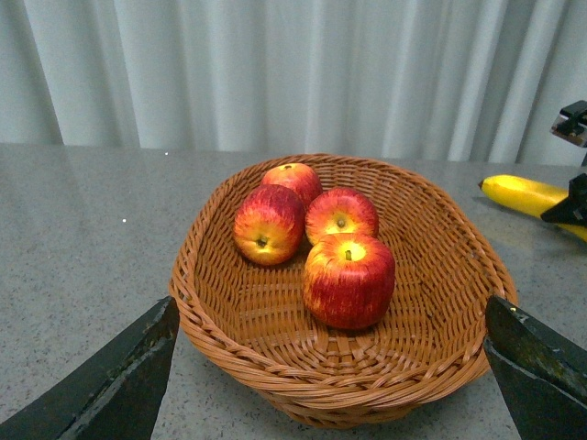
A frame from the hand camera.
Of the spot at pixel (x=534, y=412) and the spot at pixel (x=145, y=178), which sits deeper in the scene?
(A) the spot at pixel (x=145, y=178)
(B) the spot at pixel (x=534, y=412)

(A) the spot at pixel (x=145, y=178)

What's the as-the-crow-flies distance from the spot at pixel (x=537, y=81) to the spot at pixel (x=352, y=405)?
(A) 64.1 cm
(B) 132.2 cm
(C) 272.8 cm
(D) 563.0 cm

(A) 64.1 cm

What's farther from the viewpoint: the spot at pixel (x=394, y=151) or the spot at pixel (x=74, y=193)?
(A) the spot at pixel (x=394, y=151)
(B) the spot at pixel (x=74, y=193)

(A) the spot at pixel (x=394, y=151)

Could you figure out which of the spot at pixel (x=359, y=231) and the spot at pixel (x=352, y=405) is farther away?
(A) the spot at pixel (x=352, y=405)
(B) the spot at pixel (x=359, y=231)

(B) the spot at pixel (x=359, y=231)

